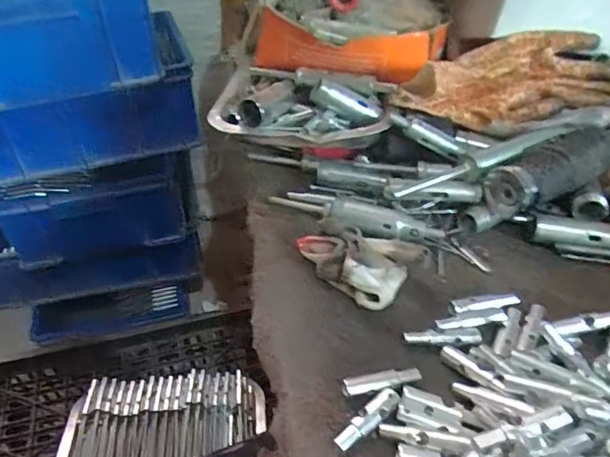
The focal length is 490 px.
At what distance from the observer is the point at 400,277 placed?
0.391 meters

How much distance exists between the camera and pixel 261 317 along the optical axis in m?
0.364

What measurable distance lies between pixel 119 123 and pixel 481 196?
535 millimetres

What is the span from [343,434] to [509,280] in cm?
20.0

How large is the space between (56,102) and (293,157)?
0.386 meters

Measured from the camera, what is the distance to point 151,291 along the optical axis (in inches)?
39.83

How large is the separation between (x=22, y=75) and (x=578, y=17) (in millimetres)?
640

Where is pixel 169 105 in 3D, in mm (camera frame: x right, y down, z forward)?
(-207, -186, 738)

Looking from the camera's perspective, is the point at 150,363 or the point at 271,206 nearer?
the point at 271,206

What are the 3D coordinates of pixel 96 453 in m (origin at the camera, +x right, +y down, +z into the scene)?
(-0.258, 0.278, 0.572)

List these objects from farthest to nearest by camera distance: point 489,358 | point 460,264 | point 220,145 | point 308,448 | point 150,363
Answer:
point 220,145 > point 150,363 > point 460,264 > point 489,358 > point 308,448

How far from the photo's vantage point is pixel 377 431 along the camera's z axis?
29.1cm

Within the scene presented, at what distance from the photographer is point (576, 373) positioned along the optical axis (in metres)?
0.311

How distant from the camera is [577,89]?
1.568 feet

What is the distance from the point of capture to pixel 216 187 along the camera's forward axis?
1220mm

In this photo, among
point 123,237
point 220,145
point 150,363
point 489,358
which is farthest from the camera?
point 220,145

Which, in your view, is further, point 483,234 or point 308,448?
point 483,234

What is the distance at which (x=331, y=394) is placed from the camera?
1.026 ft

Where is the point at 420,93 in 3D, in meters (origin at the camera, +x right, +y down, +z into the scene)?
(0.107, -0.127, 0.479)

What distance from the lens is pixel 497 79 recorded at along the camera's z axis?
1.621ft

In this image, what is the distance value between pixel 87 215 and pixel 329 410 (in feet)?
1.918

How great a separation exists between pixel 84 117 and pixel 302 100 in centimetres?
37.4

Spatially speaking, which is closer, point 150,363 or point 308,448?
point 308,448
